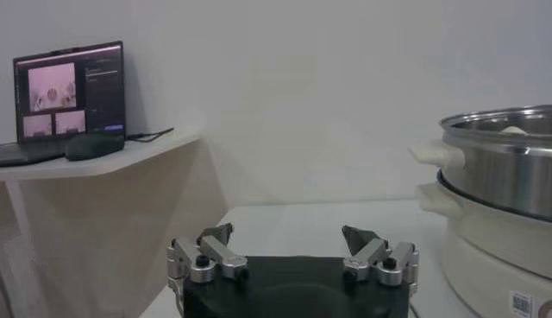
Q1. Next, the distance between point <218, 128> and point <241, 70>. Give it in inches. Number only.
A1. 6.1

Q2. What distance separates point <294, 32> from point <499, 78>? Give it in inches. Number only.
A2. 18.0

Q3. how far away is point <78, 65> from point <433, 82>
Give it in inches. Number only.
A3. 34.5

Q4. Point <433, 82> — depth? Give it in inches. Number only.
A4. 24.7

Q5. Depth comparison between point <241, 70> and point <430, 220>: which is farther?
A5. point <241, 70>

Q6. If I'm looking through this camera, how far away is point <499, 78>? Give it in inches. Number only.
A6. 23.7

Q7. Report the depth value at point <78, 65>. Give it in inches. Number only.
A7. 28.8

Q8. Range to point <218, 128>? Give it in inches. Number only.
A8. 28.9

